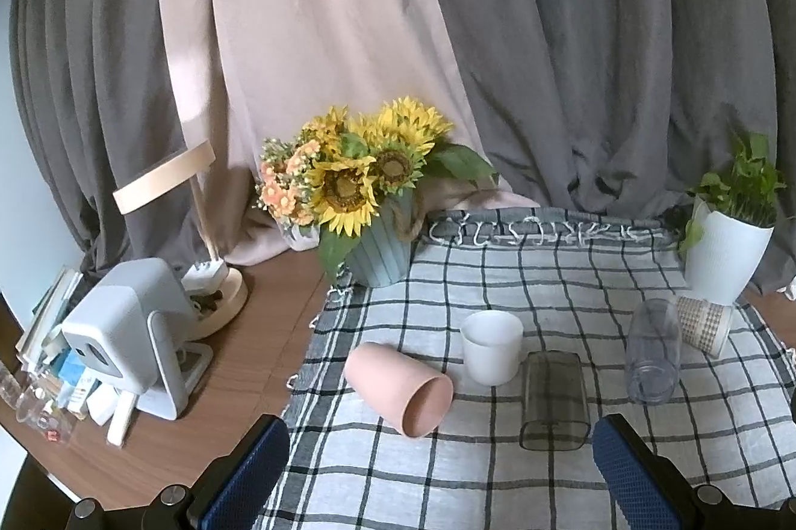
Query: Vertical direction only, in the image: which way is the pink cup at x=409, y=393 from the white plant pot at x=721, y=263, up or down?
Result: Down.
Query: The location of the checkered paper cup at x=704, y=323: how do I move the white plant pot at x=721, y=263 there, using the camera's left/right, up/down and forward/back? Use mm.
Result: 84 millimeters left, 86 millimeters down, 50 millimeters back.
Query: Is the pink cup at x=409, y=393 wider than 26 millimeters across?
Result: Yep.
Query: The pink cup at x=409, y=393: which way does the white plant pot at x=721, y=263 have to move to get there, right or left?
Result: Left.
